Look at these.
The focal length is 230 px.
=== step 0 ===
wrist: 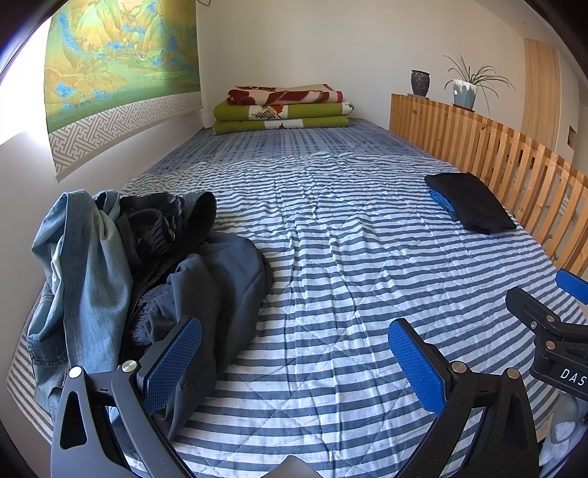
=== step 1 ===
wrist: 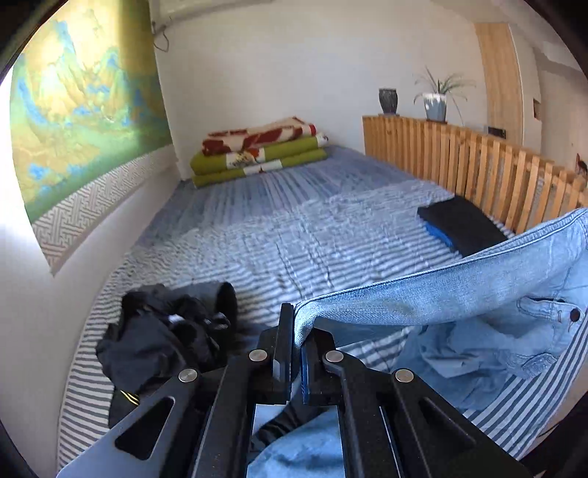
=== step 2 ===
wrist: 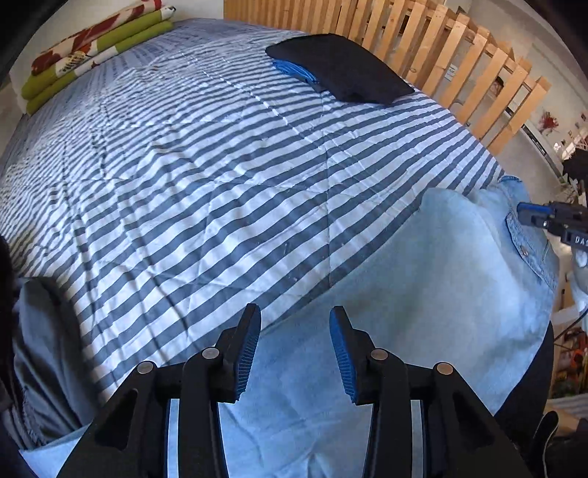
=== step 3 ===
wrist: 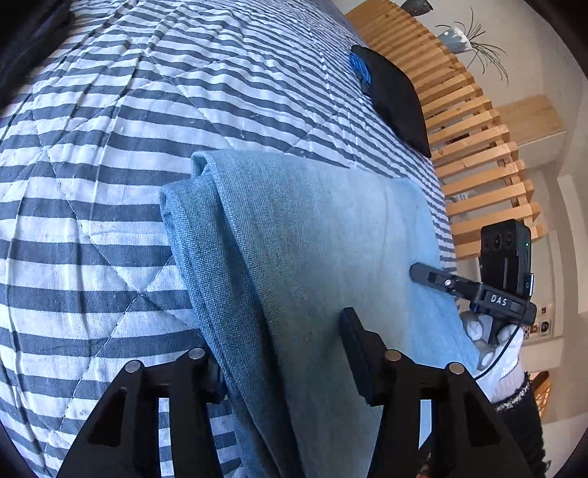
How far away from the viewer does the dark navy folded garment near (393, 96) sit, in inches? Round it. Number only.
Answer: 12
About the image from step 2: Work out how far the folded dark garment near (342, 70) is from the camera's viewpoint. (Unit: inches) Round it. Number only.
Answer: 11
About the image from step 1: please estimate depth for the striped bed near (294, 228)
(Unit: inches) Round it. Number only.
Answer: 28
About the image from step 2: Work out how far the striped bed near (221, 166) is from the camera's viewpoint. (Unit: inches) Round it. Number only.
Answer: 8
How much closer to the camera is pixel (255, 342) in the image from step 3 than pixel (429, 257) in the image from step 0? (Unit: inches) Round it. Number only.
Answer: 11
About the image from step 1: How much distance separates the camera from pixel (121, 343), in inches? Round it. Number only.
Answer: 11
